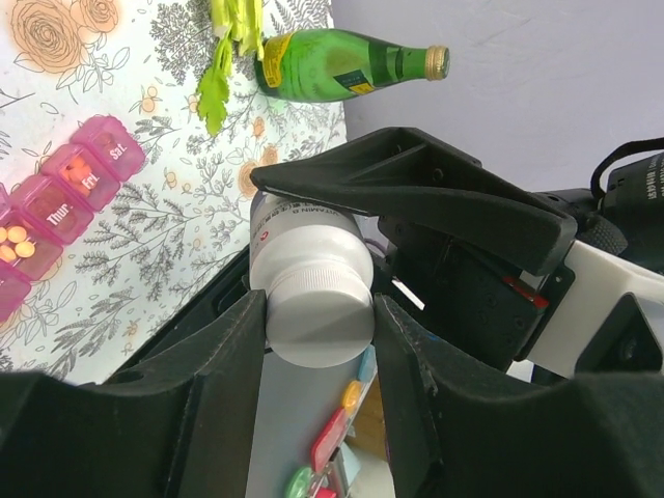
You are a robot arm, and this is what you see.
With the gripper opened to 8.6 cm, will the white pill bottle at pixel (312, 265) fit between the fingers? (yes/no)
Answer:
yes
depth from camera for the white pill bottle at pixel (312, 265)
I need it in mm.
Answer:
~143 mm
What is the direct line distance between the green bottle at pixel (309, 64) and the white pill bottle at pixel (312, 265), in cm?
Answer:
~29.7 cm
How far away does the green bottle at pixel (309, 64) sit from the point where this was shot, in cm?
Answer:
~37.9 cm
